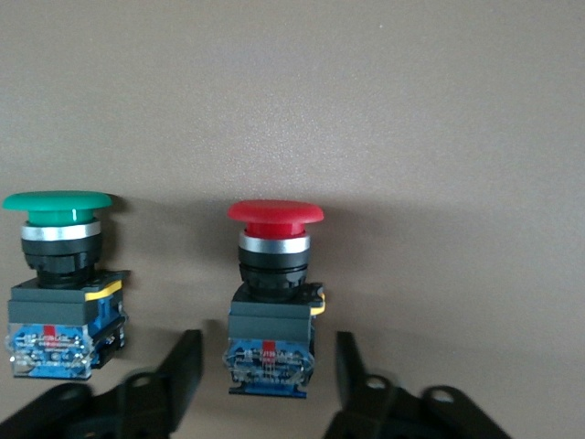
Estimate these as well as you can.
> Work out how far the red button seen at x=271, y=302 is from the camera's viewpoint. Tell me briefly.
5.6 in or so.
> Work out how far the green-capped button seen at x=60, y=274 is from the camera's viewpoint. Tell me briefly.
5.7 in or so.
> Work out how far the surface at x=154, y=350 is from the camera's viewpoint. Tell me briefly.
6.8 in or so.
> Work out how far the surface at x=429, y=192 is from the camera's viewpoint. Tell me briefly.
6.2 in or so.
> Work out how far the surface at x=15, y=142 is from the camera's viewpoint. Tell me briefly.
6.6 in or so.
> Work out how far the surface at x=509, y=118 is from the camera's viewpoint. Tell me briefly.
6.1 in or so.
